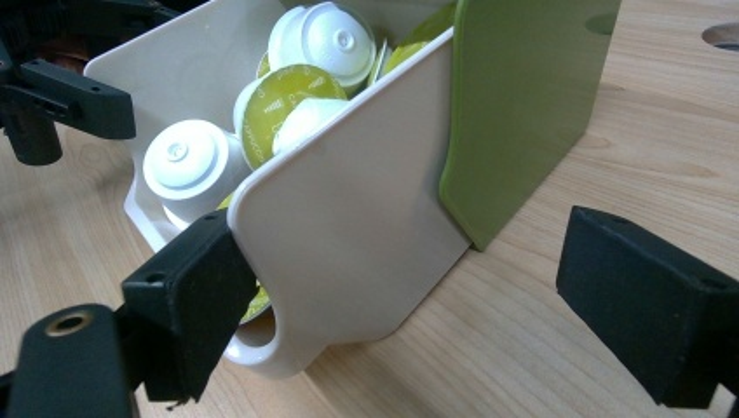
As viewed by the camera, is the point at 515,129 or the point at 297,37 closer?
the point at 515,129

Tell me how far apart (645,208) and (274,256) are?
0.193 m

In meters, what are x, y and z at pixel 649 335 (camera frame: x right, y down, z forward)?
(0.049, 0.022, 0.065)

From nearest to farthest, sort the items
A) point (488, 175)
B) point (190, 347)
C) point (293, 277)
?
point (190, 347), point (293, 277), point (488, 175)

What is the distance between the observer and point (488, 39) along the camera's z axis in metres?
0.112

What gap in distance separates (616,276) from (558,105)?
0.130 metres

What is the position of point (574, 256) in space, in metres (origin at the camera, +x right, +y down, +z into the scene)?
(0.046, 0.011, 0.084)

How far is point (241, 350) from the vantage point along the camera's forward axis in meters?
0.107

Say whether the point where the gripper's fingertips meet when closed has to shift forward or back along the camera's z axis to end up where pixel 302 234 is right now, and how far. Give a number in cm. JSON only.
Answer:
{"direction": "back", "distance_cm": 2.6}

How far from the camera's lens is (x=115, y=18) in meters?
0.210

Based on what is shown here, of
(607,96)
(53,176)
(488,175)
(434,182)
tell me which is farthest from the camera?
(53,176)

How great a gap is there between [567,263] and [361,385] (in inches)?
4.12

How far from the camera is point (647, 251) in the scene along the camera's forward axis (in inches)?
2.60

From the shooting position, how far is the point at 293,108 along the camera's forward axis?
0.146 m

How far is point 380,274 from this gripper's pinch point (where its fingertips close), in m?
0.021

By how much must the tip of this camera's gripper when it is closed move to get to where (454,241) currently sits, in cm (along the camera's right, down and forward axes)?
(2.9, 0.8, 5.6)

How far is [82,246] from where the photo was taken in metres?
0.255

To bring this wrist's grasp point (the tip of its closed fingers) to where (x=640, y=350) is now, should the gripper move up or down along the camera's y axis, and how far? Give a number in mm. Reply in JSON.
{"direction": "down", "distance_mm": 19}

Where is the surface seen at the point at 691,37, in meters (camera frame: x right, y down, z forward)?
(0.249, -0.133, 0.292)

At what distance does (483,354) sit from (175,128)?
6.39 inches

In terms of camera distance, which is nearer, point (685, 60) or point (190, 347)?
point (190, 347)

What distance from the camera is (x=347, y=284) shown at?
11.1 centimetres

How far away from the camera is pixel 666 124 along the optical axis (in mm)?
229

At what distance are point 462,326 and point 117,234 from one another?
23.3cm

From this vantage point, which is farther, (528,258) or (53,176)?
(53,176)

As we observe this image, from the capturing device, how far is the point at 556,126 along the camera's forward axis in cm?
19.0

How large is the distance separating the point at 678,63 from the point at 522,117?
0.210 meters
